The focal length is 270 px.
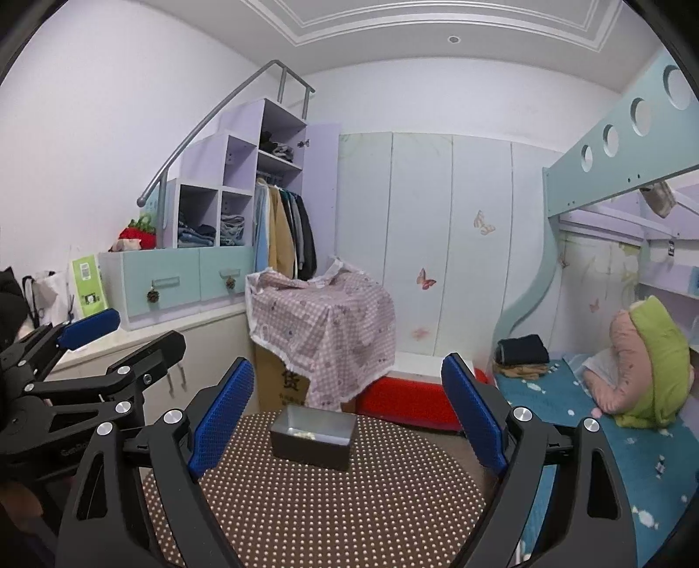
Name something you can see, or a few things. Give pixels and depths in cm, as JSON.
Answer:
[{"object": "beads", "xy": [305, 435], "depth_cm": 40.4}]

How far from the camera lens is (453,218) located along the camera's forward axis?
5.050ft

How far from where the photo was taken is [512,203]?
4.512 feet

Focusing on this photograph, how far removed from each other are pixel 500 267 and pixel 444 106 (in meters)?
1.150

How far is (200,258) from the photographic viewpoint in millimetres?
1063

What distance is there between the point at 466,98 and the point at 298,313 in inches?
69.48

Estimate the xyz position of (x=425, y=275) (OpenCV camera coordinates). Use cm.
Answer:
(51.5, -9.6, 165.9)

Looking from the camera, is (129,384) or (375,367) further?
(375,367)

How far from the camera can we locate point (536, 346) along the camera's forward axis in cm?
123.8

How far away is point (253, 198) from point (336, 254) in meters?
0.710

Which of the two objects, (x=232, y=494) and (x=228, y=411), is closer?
(x=228, y=411)

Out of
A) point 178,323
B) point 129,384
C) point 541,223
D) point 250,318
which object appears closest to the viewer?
point 129,384

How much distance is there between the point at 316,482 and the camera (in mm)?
366

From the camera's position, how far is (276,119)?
150.9 centimetres

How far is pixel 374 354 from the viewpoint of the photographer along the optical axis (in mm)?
1465

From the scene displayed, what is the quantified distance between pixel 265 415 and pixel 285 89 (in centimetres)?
237.6

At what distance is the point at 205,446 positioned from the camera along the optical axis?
0.070 metres

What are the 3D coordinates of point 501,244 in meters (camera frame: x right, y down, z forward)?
(0.971, -0.284, 1.445)
